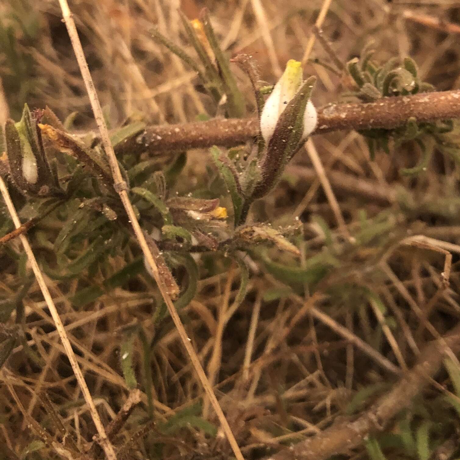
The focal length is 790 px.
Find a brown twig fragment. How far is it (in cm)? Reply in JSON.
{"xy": [369, 418], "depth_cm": 20.0}
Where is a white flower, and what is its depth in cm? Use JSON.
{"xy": [283, 100], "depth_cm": 15.4}
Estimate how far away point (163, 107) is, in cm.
26.2
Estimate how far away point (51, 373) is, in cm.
20.8
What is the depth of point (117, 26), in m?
0.266
